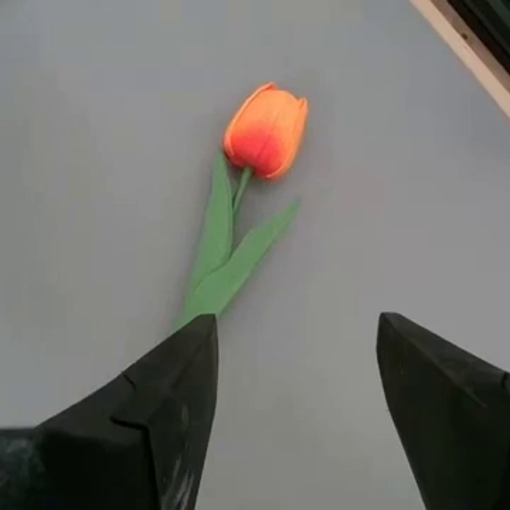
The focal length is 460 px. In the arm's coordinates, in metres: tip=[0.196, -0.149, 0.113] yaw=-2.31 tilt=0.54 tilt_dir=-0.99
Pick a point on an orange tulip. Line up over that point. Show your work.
Orange tulip: pixel (264, 135)
Going straight down, the gripper lands at: (243, 332)
Offset right in the image ≈ 0.006 m
Offset up in the image ≈ 0.090 m
Image right, in the arm's axes = (cos(yaw), sin(yaw)) = (cos(-2.31), sin(-2.31)) = (-0.674, -0.739)
Image up, in the arm's axes = (-sin(yaw), cos(yaw)) = (0.739, -0.674)
Move = offset right * image right + offset up * image up = 0.006 * (-0.674, -0.739) + 0.090 * (0.739, -0.674) = (0.062, -0.065) m
Goal = tip + move = (0.196, -0.149) + (0.062, -0.065) = (0.258, -0.214) m
Distance to move = sqrt(0.062^2 + (-0.065)^2) = 0.090 m
Lined up before moving (within 0.02 m)? 0.090 >= 0.02, so no
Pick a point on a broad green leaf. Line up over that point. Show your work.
Broad green leaf: pixel (218, 288)
Going straight down, the gripper lands at: (243, 332)
Offset right in the image ≈ -0.013 m
Offset up in the image ≈ 0.020 m
Image right, in the arm's axes = (cos(yaw), sin(yaw)) = (cos(-2.31), sin(-2.31)) = (-0.674, -0.739)
Image up, in the arm's axes = (-sin(yaw), cos(yaw)) = (0.739, -0.674)
Move = offset right * image right + offset up * image up = -0.013 * (-0.674, -0.739) + 0.020 * (0.739, -0.674) = (0.024, -0.004) m
Goal = tip + move = (0.196, -0.149) + (0.024, -0.004) = (0.220, -0.153) m
Distance to move = sqrt(0.024^2 + (-0.004)^2) = 0.024 m
Lined up before moving (within 0.02 m)? 0.024 >= 0.02, so no
